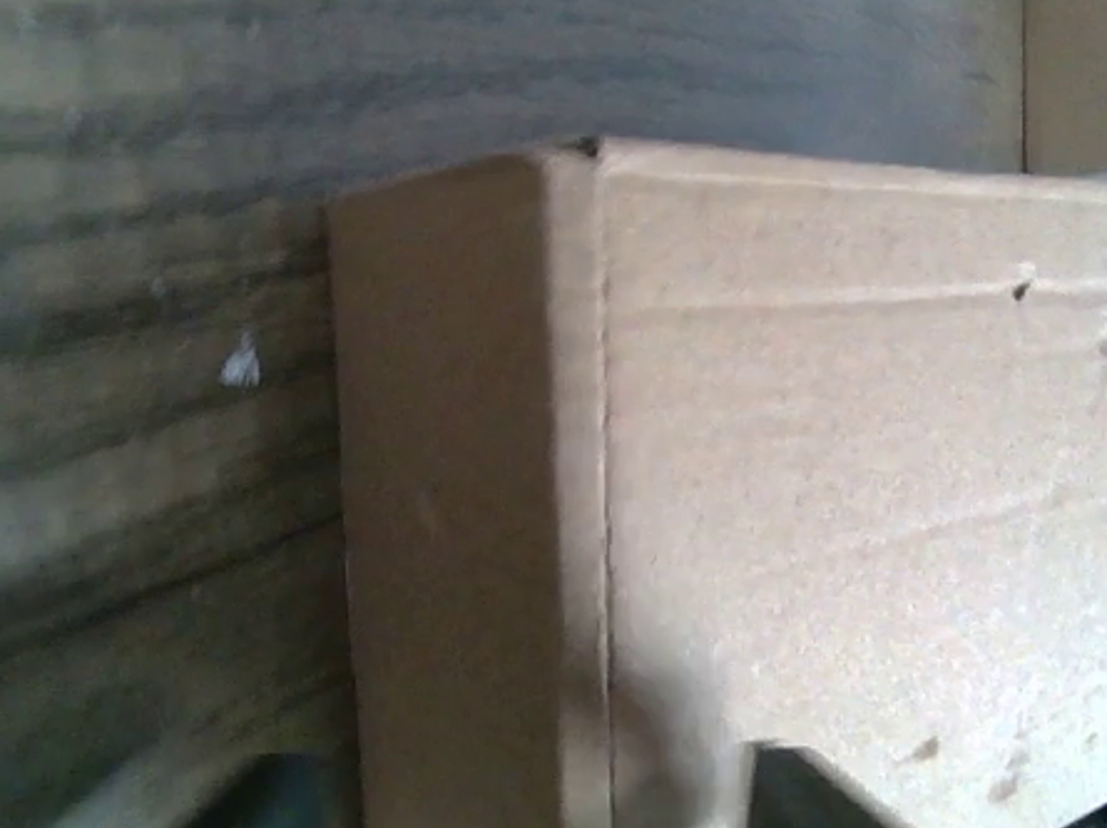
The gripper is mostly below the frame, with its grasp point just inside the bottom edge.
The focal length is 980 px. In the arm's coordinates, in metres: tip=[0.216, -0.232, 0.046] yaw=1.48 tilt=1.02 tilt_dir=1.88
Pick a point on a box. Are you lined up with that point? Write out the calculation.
Box: pixel (884, 468)
Spot straight below the gripper: (533, 808)
Gap right in the image ≈ 0.037 m
Gap up in the image ≈ 0.032 m
Image right, in the arm's axes = (cos(yaw), sin(yaw)) = (cos(1.48), sin(1.48)) = (0.091, 0.996)
Image up, in the arm's axes = (-sin(yaw), cos(yaw)) = (-0.996, 0.091)
Move = gap right × image right + gap up × image up = 0.037 × (0.091, 0.996) + 0.032 × (-0.996, 0.091) = (-0.029, 0.040) m
New position = tip + move = (0.216, -0.232) + (-0.029, 0.040) = (0.187, -0.192) m
Length of the move = √((-0.029)² + 0.040²) = 0.049 m
Lined up (within 0.02 m)? 0.049 ≥ 0.02, so no
